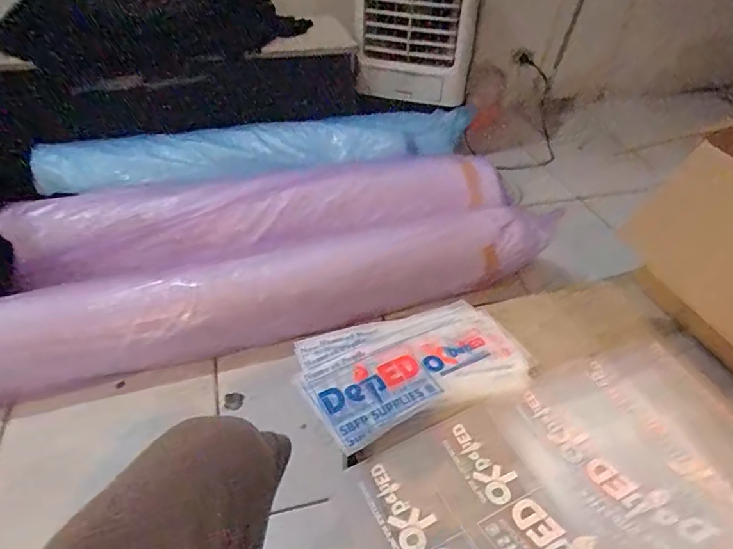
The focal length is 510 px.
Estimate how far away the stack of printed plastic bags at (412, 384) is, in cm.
63.3
